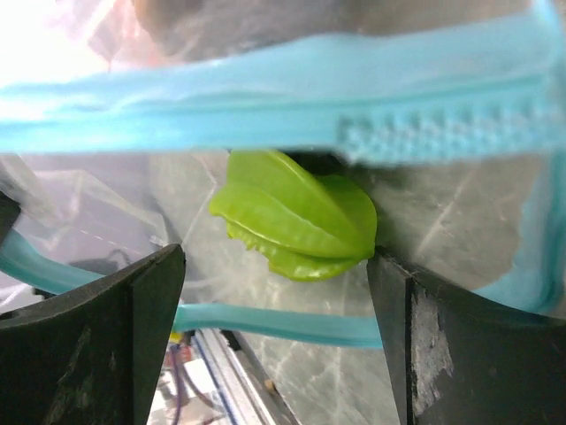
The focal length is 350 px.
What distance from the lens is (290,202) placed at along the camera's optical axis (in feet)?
0.423

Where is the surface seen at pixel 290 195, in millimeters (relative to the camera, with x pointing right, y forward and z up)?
(0, 129, 5)

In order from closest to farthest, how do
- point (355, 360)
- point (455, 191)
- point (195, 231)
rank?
point (455, 191) < point (355, 360) < point (195, 231)

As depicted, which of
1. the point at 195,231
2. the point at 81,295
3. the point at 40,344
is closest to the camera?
the point at 40,344

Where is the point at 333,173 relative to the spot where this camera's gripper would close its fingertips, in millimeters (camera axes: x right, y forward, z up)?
(25, 22, 35)

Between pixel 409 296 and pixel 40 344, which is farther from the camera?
pixel 409 296

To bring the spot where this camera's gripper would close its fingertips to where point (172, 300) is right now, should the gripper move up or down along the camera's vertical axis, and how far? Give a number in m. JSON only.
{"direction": "down", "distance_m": 0.018}

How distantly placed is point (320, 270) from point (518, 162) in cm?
7.2

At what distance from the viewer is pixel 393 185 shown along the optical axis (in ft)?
0.472

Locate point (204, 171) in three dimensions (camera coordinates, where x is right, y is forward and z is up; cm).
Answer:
(-8.8, 36.0, 4.0)

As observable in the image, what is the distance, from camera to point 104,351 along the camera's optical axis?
0.273 ft

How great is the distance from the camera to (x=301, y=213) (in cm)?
12.7

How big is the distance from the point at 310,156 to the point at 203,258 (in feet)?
0.781

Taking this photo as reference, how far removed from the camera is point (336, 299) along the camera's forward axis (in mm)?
180

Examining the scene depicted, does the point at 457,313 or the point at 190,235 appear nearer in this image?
the point at 457,313

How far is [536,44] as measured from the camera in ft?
0.293

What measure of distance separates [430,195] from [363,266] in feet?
0.159

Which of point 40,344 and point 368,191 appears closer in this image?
point 40,344

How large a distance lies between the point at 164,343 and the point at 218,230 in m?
0.207

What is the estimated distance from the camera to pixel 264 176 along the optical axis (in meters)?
0.134

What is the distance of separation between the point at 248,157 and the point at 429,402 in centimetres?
10.0

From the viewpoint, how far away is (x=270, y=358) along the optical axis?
24.8cm

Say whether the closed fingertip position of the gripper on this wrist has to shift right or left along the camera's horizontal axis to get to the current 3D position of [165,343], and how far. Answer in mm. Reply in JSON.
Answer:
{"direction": "left", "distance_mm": 42}

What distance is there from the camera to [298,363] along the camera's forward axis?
21.5cm

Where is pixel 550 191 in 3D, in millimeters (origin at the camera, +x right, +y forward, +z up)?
(72, 95, 5)

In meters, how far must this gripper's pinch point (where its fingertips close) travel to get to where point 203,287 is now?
0.256
